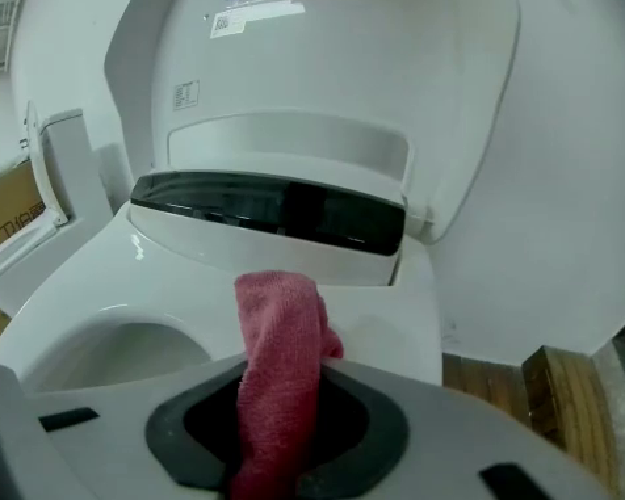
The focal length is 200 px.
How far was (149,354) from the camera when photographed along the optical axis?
0.23m

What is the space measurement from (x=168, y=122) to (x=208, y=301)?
0.888ft

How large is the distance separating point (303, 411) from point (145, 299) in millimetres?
169

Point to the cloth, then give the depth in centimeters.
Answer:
(279, 345), 7.5 centimeters

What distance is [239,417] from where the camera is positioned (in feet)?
0.20

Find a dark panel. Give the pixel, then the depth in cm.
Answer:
(275, 210), 14.8 cm

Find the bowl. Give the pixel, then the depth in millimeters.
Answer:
(112, 351), 182 millimeters

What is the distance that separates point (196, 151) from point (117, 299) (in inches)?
8.61

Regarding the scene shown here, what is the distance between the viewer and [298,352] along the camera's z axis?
7.5 cm

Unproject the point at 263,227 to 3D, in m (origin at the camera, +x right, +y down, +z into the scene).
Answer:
(-0.037, -0.017, 0.146)

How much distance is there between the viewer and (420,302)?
0.13 metres

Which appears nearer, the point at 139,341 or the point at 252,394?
the point at 252,394

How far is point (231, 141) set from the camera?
226 mm

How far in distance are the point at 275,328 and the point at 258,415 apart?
3.5 centimetres

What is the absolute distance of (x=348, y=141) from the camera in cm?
19.6

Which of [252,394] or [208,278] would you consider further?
[208,278]

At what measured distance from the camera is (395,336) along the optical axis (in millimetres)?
119

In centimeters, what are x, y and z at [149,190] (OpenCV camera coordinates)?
(-18.5, -7.2, 17.7)

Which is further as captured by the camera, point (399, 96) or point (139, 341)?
point (139, 341)

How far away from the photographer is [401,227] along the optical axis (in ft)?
0.46
